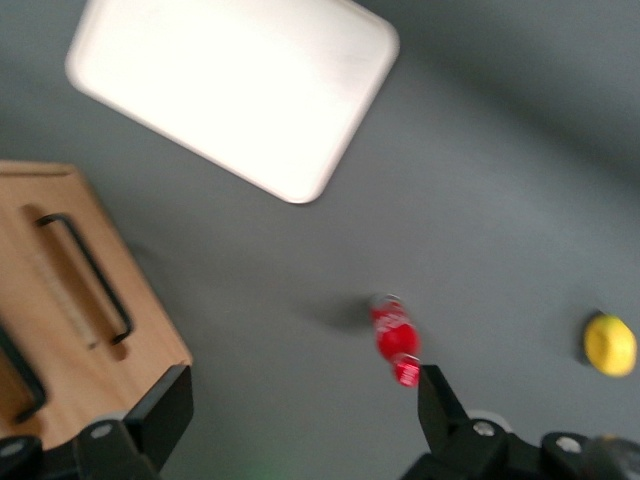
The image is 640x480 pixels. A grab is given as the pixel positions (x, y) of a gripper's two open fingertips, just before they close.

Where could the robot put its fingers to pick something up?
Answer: [[383, 373], [419, 346]]

